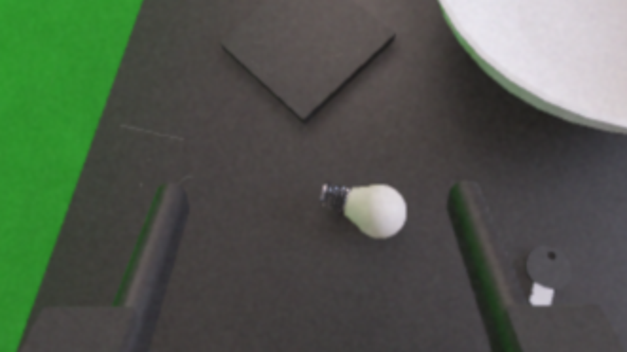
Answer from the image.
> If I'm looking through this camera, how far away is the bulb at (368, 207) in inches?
9.5 inches.
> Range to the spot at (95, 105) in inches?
32.8 inches.
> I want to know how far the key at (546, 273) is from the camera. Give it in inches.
9.6 inches.
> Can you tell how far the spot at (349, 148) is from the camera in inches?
10.9 inches.
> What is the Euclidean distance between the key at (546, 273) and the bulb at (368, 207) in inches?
3.6 inches.
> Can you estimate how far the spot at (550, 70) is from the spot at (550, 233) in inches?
3.6 inches.
